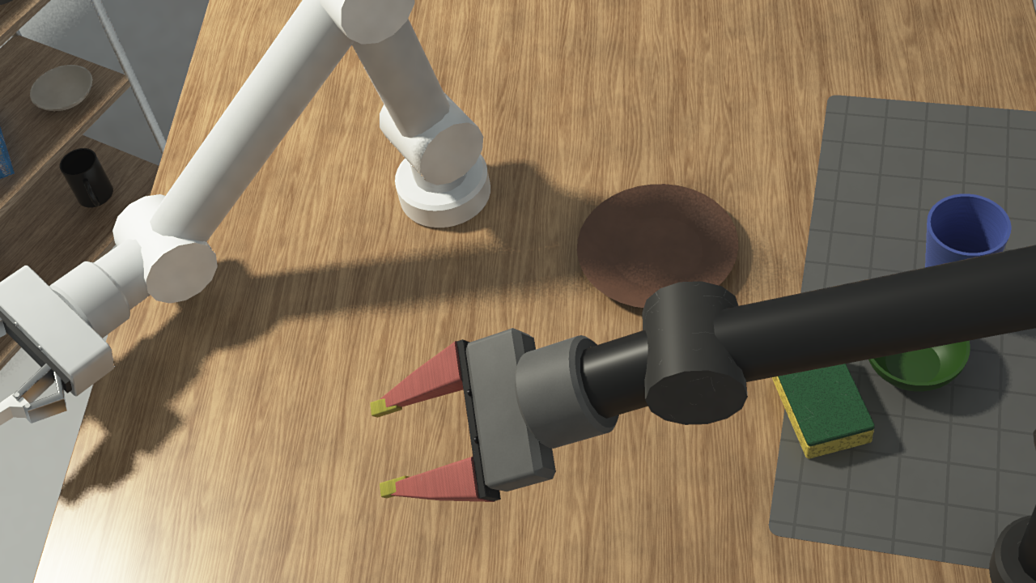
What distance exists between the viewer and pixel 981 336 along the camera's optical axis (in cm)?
80.5

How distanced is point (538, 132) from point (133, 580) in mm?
632

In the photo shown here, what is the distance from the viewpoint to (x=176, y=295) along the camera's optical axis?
1.335 m

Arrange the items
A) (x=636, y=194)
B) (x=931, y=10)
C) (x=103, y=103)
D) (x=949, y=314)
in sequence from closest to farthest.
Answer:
(x=949, y=314) < (x=636, y=194) < (x=931, y=10) < (x=103, y=103)

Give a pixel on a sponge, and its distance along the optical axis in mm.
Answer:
(825, 410), 1196 mm

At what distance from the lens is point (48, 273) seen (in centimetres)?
269.7

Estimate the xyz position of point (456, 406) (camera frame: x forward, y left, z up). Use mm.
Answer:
(1276, 59, -109)

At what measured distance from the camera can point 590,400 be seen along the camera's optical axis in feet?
2.872

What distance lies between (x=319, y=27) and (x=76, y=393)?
41.2 cm

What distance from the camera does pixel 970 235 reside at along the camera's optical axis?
1.251 meters

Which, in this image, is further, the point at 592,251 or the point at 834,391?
the point at 592,251

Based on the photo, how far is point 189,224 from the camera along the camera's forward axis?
1.294 metres

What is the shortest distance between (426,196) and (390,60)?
199 mm

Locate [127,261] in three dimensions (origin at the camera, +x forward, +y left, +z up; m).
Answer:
(1.296, 0.376, 0.029)

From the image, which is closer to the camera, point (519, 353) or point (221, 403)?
point (519, 353)

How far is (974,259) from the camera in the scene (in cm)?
80.4

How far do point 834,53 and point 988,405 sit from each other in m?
0.475

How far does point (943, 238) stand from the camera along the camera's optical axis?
125.6 centimetres
